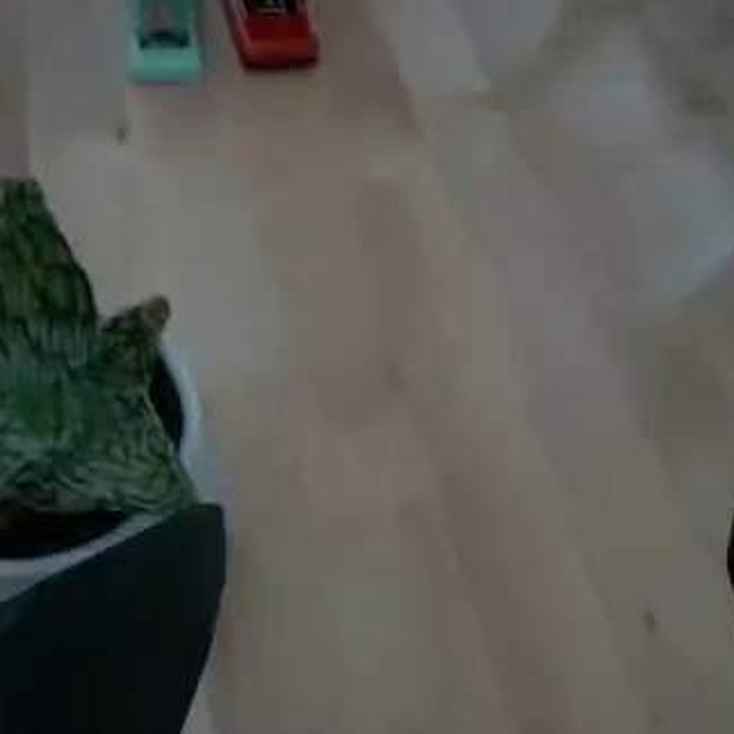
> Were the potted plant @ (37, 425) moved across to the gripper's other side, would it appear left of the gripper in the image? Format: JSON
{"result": "no"}
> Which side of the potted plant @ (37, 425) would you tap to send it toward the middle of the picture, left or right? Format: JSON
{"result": "left"}
